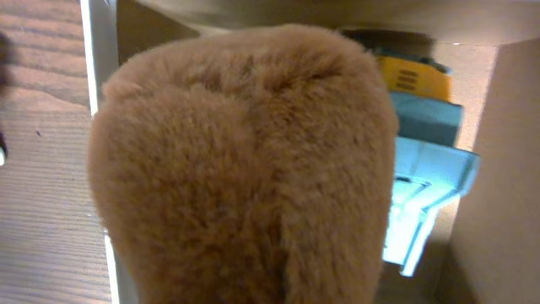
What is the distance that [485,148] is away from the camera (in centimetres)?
16.7

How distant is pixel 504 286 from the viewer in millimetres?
145

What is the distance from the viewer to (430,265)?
0.669ft

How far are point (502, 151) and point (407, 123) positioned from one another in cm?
8.7

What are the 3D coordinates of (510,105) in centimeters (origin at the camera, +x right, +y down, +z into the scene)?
(13.5, -2.5, 15.1)

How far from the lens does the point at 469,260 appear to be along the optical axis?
0.174 meters

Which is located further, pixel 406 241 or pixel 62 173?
pixel 62 173

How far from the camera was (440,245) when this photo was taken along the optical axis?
19.9 cm

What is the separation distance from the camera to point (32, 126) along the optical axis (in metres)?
0.202

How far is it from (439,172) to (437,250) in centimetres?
12.6

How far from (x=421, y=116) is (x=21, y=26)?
251 millimetres

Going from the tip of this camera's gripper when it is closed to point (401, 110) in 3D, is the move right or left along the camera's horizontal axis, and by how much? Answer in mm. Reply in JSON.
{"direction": "right", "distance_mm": 56}

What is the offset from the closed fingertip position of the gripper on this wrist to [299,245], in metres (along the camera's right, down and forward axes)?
(0.006, -0.016, -0.041)

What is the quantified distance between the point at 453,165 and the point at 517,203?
0.069m

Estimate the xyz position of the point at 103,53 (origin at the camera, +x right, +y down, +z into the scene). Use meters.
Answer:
(-0.051, -0.030, 0.084)

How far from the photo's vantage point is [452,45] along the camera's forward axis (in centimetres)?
16.5

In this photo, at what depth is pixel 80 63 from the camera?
18.7 centimetres

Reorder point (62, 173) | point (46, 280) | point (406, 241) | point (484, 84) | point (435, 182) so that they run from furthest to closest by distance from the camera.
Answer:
point (46, 280) → point (62, 173) → point (484, 84) → point (406, 241) → point (435, 182)

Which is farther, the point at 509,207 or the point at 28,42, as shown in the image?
the point at 28,42

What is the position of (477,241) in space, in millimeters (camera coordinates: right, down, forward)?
(130, 57, 169)

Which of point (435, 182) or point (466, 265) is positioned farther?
point (466, 265)

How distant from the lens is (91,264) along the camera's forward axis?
23.0 centimetres

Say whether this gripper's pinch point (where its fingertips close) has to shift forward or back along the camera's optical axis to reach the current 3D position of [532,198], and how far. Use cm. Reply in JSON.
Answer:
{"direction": "forward", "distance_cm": 3.7}

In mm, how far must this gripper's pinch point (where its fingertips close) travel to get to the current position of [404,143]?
68

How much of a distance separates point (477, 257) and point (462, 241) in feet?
0.054

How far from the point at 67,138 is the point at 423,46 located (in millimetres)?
253

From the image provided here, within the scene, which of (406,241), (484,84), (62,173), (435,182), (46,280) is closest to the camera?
(435,182)
